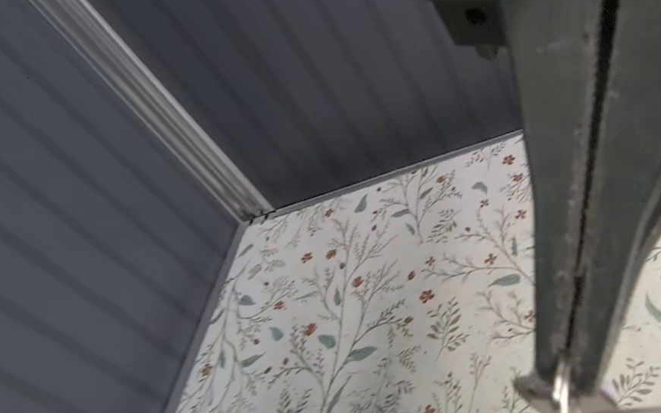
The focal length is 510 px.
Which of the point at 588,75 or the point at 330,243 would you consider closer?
the point at 588,75

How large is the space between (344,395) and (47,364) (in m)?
0.310

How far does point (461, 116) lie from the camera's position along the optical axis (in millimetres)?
712

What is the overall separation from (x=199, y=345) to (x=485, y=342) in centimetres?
40.0

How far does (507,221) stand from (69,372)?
1.625ft

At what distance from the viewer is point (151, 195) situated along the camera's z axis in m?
0.783

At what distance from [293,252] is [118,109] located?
284 millimetres

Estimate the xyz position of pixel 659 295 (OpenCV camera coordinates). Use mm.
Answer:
(284, 72, 390)

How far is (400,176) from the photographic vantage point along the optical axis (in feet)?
2.354

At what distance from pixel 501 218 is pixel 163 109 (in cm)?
49.7

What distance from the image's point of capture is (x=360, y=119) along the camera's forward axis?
2.495ft

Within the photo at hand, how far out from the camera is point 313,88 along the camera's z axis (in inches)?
29.38

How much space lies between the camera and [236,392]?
2.039 ft

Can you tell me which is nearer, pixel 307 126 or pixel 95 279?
pixel 95 279

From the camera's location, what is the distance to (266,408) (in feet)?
1.894

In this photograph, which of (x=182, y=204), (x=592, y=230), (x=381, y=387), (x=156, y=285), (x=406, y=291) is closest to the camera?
(x=592, y=230)

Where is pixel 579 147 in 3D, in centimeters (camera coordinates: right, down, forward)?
(4.4, -1.0, 8.5)

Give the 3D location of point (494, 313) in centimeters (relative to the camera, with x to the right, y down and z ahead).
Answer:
(16.2, 9.9, 48.3)

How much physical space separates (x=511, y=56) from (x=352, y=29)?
605mm

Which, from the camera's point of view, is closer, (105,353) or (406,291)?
(406,291)

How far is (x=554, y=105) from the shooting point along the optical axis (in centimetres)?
8.7

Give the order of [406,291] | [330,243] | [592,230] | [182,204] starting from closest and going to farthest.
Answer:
[592,230], [406,291], [330,243], [182,204]

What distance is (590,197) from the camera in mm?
84
